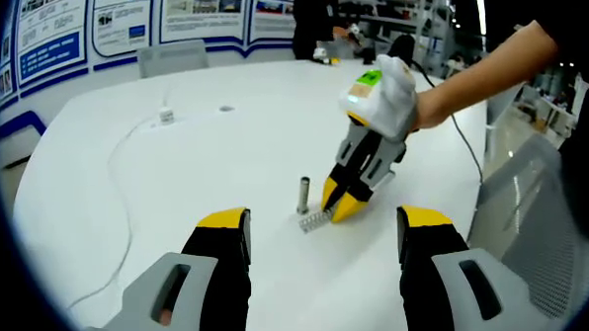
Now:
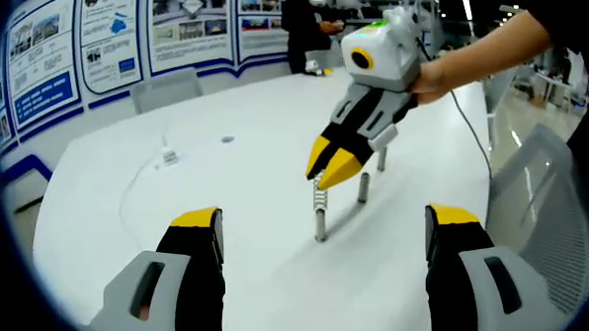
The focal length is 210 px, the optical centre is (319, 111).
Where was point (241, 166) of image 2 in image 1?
[237, 134]
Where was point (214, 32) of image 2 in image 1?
[228, 9]
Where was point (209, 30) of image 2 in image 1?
[223, 7]
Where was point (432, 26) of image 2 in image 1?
[445, 34]
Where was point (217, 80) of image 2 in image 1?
[225, 57]
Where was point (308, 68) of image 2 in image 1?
[316, 55]
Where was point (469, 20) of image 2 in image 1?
[483, 34]
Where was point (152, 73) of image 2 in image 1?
[161, 42]
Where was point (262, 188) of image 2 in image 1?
[254, 156]
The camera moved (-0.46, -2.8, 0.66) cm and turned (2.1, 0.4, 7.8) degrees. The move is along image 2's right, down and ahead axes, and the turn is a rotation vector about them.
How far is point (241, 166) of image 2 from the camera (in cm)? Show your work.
Same point in image 1: (237, 134)
Lens distortion: too large to triangulate
Depth ≈ 41.2 cm
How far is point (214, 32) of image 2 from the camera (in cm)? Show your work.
Same point in image 1: (228, 9)
Lens distortion: too large to triangulate
Depth ≈ 193.4 cm
